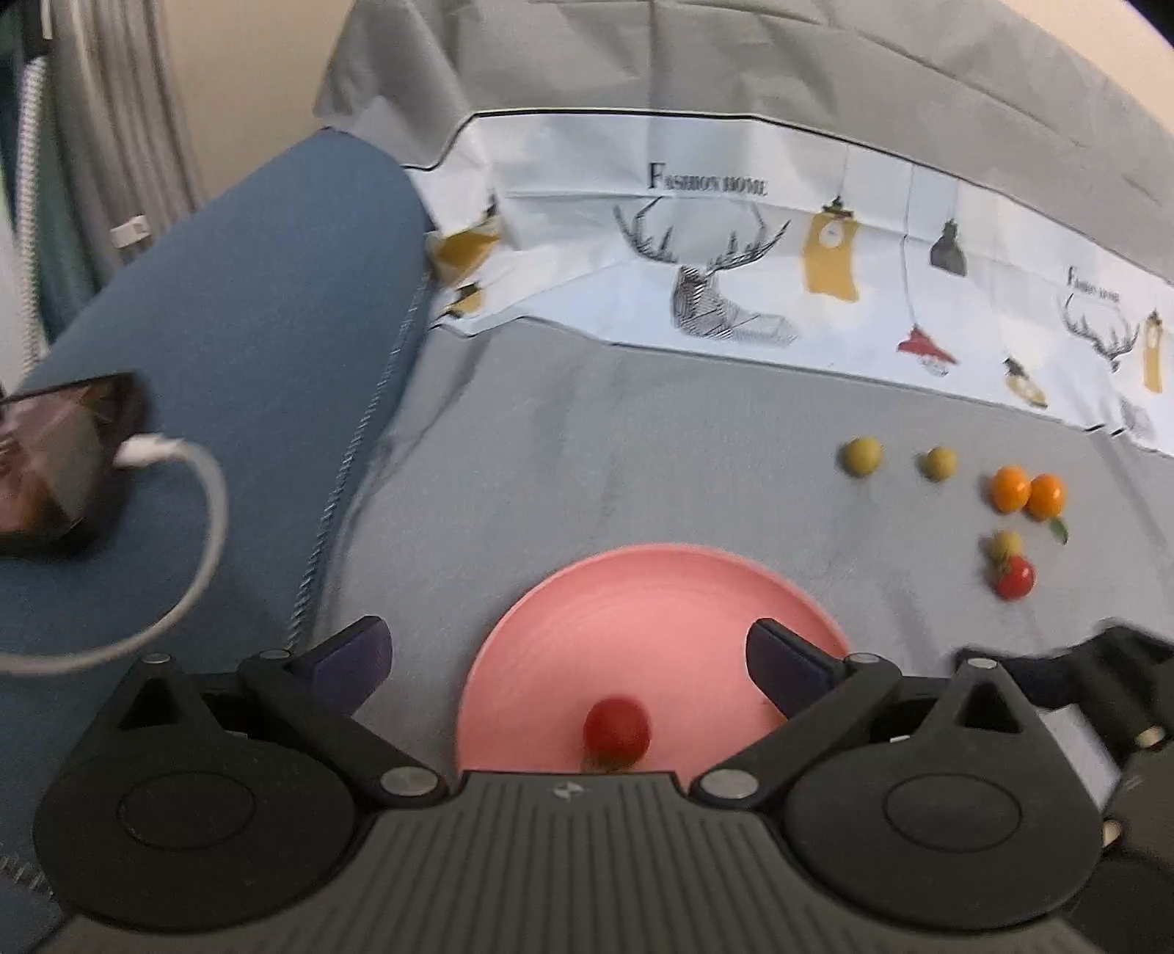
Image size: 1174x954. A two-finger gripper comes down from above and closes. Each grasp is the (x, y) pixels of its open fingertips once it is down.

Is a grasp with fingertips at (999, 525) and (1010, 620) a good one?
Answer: Yes

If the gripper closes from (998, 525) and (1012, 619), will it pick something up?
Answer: Yes

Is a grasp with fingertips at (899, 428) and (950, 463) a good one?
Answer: No

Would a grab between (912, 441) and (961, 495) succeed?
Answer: Yes

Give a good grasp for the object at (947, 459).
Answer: [[912, 447], [964, 483]]

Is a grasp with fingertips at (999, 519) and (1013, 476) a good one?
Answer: Yes

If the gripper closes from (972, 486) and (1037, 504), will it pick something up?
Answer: No

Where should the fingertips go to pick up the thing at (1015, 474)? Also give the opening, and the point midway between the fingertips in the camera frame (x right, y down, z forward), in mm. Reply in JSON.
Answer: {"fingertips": [[982, 470], [1027, 519]], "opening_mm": 58, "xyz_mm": [354, 3, 344]}

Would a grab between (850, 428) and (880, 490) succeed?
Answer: Yes

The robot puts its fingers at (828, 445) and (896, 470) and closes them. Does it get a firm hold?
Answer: Yes

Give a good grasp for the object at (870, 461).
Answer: [[836, 440], [887, 473]]

